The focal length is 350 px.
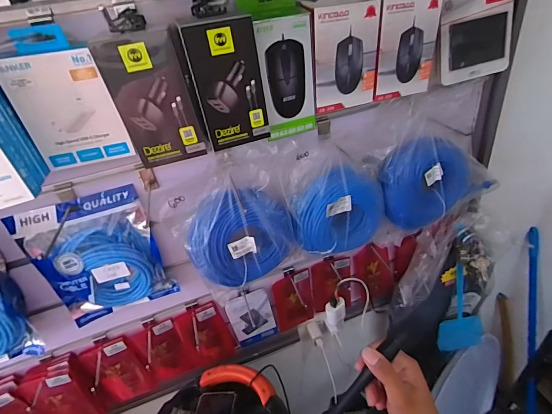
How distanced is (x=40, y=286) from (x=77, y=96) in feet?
1.173

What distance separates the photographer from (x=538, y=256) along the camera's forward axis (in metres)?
0.964

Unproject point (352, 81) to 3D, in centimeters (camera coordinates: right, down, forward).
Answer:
(11.2, -18.2, 49.8)

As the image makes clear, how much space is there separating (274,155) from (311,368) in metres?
0.716

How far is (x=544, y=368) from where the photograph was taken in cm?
109.8

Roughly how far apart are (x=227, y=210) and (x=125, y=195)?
0.151m

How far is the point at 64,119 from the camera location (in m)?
0.425

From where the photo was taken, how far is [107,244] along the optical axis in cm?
57.1

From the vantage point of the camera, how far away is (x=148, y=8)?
16.92 inches

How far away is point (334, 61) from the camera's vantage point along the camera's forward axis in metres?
0.470

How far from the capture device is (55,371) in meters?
0.647

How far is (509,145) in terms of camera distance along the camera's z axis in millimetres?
956

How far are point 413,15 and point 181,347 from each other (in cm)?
72.4

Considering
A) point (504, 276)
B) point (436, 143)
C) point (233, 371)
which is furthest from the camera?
point (504, 276)

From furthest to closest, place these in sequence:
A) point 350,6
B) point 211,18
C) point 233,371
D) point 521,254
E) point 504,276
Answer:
1. point 504,276
2. point 521,254
3. point 233,371
4. point 350,6
5. point 211,18

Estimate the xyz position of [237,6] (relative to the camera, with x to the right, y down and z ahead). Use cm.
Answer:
(-4.7, -25.2, 44.4)

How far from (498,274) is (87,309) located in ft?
3.710

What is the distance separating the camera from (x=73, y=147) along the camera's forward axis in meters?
0.444

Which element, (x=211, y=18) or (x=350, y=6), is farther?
(x=350, y=6)

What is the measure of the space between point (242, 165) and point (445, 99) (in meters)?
0.386

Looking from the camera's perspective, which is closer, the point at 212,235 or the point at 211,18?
the point at 211,18

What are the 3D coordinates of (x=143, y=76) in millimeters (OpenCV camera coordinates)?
(-143, -143, 396)

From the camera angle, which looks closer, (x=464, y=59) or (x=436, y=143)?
(x=464, y=59)
